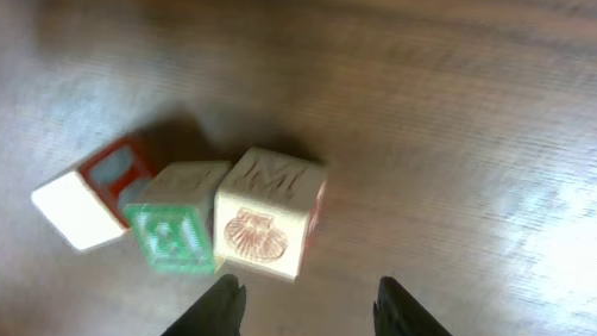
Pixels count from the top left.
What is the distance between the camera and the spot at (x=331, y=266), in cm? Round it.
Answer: 17
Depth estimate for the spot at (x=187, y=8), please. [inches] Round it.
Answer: 5
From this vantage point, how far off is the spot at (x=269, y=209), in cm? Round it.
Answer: 12
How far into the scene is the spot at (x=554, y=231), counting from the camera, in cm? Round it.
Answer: 13
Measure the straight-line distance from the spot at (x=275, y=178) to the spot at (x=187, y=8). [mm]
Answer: 64
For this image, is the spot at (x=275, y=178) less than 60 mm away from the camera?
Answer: Nope
